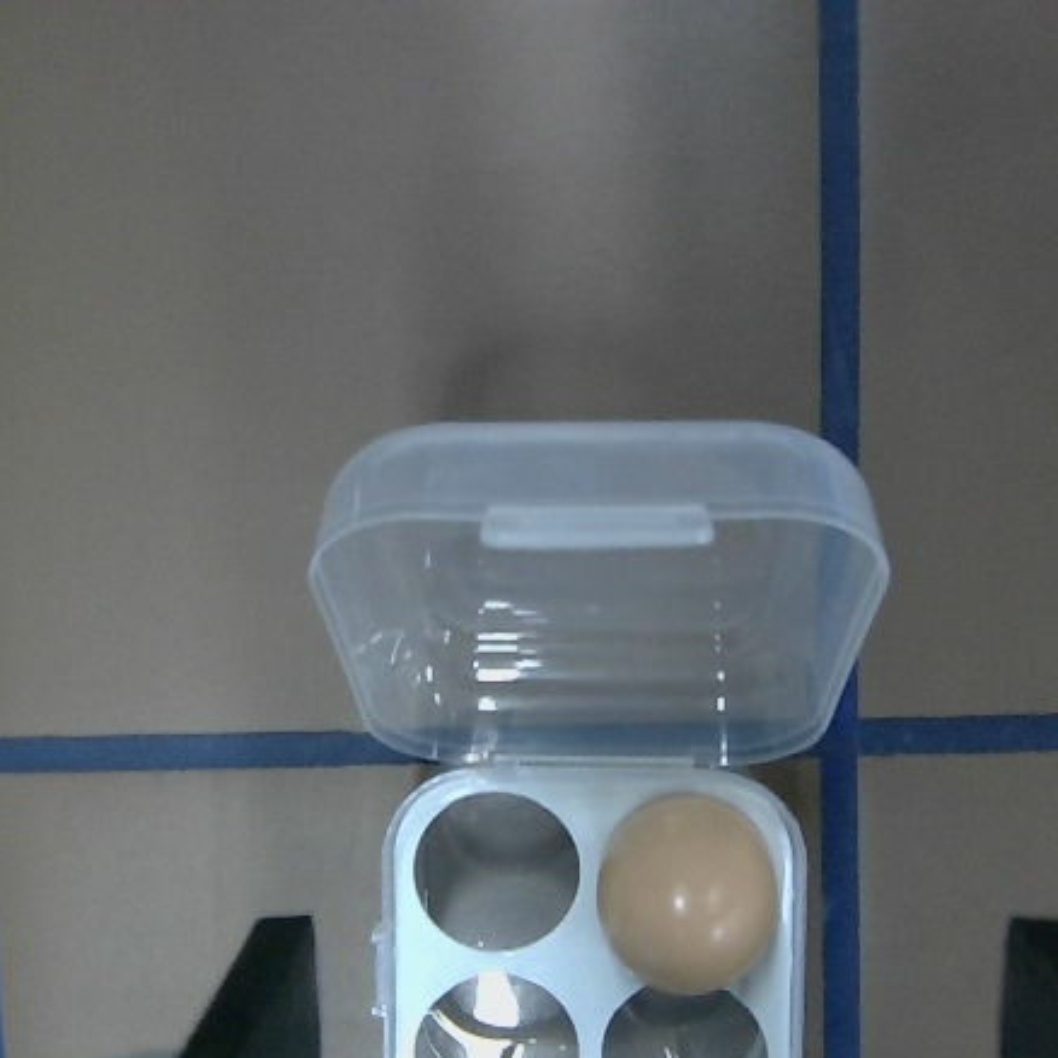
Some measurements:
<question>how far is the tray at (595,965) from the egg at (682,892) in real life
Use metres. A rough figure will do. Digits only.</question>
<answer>0.04</answer>
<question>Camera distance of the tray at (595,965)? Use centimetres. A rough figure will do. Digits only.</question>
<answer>27</answer>
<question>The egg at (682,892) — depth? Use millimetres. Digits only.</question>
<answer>245</answer>
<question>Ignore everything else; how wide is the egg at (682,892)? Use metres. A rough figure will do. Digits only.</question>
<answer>0.04</answer>
